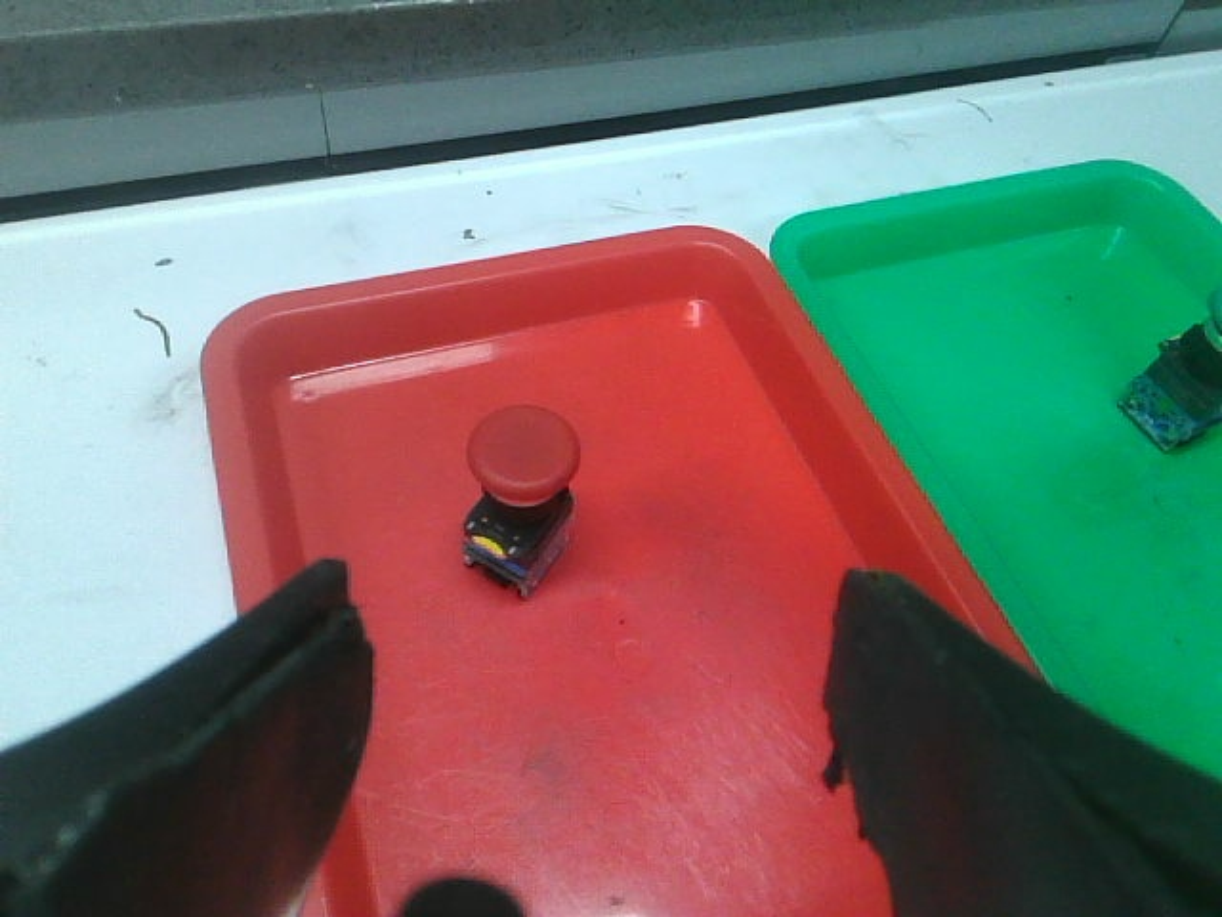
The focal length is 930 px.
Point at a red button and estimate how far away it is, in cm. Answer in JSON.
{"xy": [524, 449], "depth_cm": 31.6}
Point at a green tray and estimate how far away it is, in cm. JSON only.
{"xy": [990, 314], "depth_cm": 49.1}
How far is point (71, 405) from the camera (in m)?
0.40
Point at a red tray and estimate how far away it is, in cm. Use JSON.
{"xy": [604, 744], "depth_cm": 33.1}
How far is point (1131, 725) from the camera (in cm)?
35.8
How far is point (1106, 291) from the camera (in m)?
0.51
